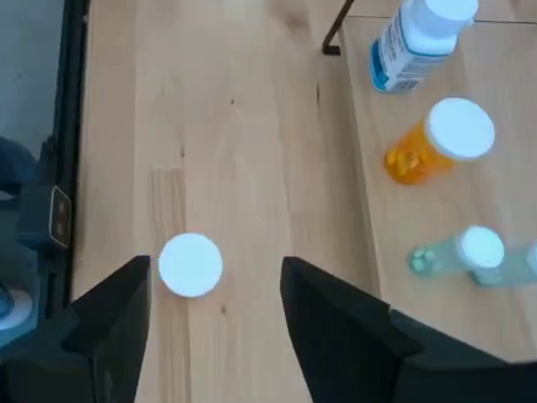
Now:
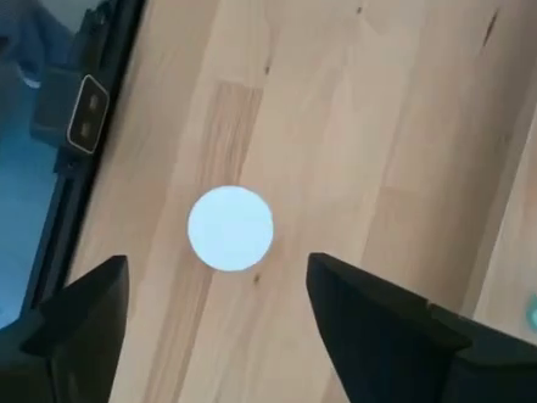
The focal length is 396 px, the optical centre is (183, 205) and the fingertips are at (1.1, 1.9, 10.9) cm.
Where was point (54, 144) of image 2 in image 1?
[35, 247]
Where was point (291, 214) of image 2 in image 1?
[232, 250]
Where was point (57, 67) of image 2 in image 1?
[30, 186]
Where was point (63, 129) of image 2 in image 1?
[45, 229]
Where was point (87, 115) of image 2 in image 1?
[59, 217]
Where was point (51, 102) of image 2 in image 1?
[29, 213]
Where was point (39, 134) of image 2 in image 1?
[26, 239]
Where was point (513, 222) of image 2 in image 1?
[376, 209]
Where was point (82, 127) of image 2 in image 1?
[57, 226]
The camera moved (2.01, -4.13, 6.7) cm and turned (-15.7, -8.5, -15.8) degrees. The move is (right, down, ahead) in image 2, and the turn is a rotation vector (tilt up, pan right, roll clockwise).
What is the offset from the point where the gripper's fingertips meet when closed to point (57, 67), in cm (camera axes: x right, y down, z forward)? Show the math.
Same point in image 1: (30, 186)
Lens distortion: small
Corrected for the turn = (30, 186) rotated by (15.7, 8.5, 15.8) degrees = (112, 43)
Parallax in x = 112 - 57 = 55 px
Pixels from centre = 112 - 183 = -71 px
Depth = (focal length * move right - pixels from centre * move ahead) / parallax = (396 * 2.01 - (-71) * 6.7) / 55 = (795.96 - (-475.7)) / 55 = 1271.66 / 55 = 23.1 cm
Right of the camera = (x - centre x) * depth / focal length = (57 - 183) * 23.1 / 396 = -7.4 cm
Down from the camera = (y - centre y) * depth / focal length = (67 - 205) * 23.1 / 396 = -8.1 cm
From the fingertips = (right, down, depth) - fingertips = (-7.4, -8.1, 23.1) - (1.1, 1.9, 10.9) = (-8.5, -10.0, 12.2) cm
Would closing now pinch that exact spot? no
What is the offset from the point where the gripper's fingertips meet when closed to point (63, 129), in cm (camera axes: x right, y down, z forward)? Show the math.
Same point in image 1: (45, 229)
Lens distortion: small
Corrected for the turn = (45, 229) rotated by (15.7, 8.5, 15.8) degrees = (118, 91)
Parallax in x = 118 - 63 = 55 px
Pixels from centre = 118 - 183 = -65 px
Depth = (focal length * move right - pixels from centre * move ahead) / parallax = (396 * 2.01 - (-65) * 6.7) / 55 = (795.96 - (-435.5)) / 55 = 1231.46 / 55 = 22.4 cm
Right of the camera = (x - centre x) * depth / focal length = (63 - 183) * 22.4 / 396 = -6.8 cm
Down from the camera = (y - centre y) * depth / focal length = (129 - 205) * 22.4 / 396 = -4.3 cm
From the fingertips = (right, down, depth) - fingertips = (-6.8, -4.3, 22.4) - (1.1, 1.9, 10.9) = (-7.9, -6.2, 11.5) cm
Would closing now pinch that exact spot? no
